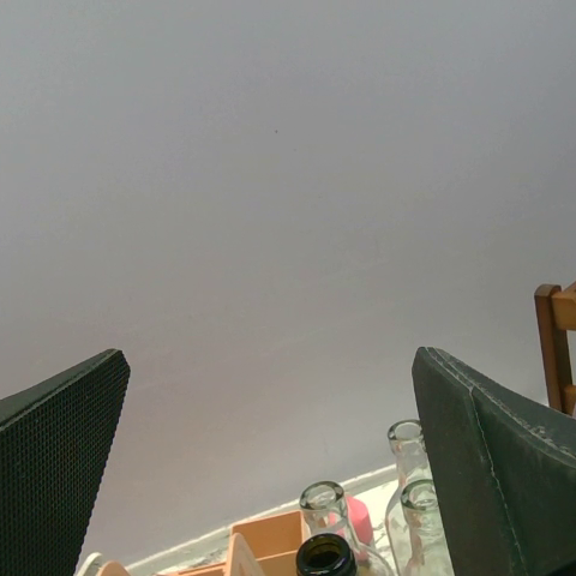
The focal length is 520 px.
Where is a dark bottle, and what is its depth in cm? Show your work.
Position in the image: (333, 552)
Edge pixels: (297, 554), (353, 554)
Span in the image = 353 - 297 = 56 px
Physical span: about 2.6 cm
Depth = focal length * physical span / span in the image = 520 * 2.6 / 56 = 24.1 cm
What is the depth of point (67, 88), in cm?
55.5
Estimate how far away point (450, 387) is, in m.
0.117
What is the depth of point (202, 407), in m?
0.677
